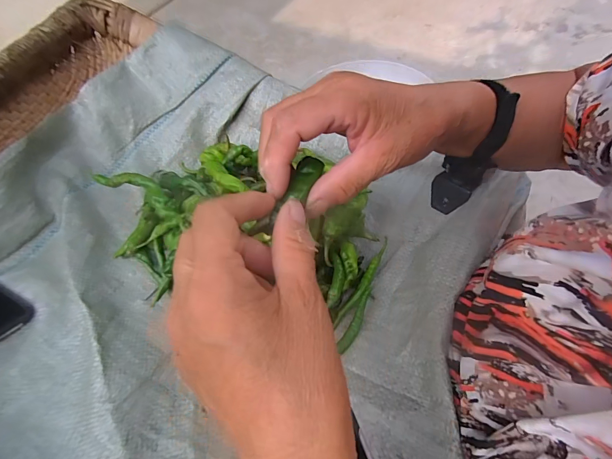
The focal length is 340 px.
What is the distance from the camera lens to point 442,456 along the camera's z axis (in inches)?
10.80

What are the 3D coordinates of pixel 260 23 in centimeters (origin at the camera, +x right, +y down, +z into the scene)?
(-22.4, -100.5, 166.4)

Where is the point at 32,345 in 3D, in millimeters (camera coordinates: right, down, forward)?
(-271, 115, 339)

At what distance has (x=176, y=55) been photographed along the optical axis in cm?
46.0

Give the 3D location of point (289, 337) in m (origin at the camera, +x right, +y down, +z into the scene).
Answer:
(-0.006, 0.043, 0.136)

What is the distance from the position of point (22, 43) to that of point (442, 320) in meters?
0.562

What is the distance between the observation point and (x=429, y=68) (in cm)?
149.2

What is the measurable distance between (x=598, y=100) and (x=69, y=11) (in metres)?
0.592

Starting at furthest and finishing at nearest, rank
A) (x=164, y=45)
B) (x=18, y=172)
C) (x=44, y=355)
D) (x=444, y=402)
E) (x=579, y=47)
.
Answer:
(x=579, y=47)
(x=164, y=45)
(x=18, y=172)
(x=44, y=355)
(x=444, y=402)

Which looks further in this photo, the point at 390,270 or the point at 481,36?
the point at 481,36

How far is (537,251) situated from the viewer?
241 mm

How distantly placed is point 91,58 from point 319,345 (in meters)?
0.544

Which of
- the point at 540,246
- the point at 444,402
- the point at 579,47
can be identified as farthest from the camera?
the point at 579,47

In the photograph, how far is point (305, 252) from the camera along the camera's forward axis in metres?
0.164

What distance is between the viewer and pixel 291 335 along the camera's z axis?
13.6 centimetres

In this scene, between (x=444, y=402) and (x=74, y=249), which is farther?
(x=74, y=249)

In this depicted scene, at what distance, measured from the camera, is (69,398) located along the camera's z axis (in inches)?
12.42

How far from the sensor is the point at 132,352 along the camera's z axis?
335 millimetres

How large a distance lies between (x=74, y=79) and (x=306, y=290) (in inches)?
20.17

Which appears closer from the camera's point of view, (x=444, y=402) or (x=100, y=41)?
(x=444, y=402)

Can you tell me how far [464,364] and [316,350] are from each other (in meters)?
0.207

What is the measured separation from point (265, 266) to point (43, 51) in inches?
18.01

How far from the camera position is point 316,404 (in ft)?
0.420
